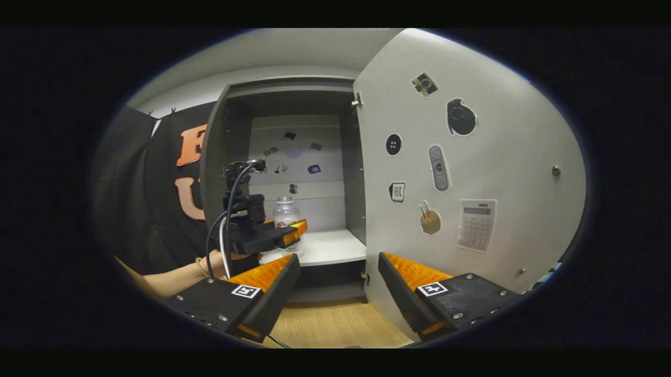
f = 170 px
Prompt: how far apart pixel 258,117 and the bottle located at 285,212
Use centimeters. A rough figure will do. Format: JSON
Response: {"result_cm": 20}

Prompt: how far apart pixel 338,243 and pixel 245,148
Use centimeters. A rough figure will do. Format: JSON
Response: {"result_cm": 22}

Prompt: how far apart pixel 311,149 and pixel 268,191
Use centimeters. A rough figure will do. Format: JSON
Response: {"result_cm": 11}

Prompt: how far apart pixel 315,257 and pixel 311,245
Use centimeters. A rough figure will do. Format: JSON
Response: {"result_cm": 4}

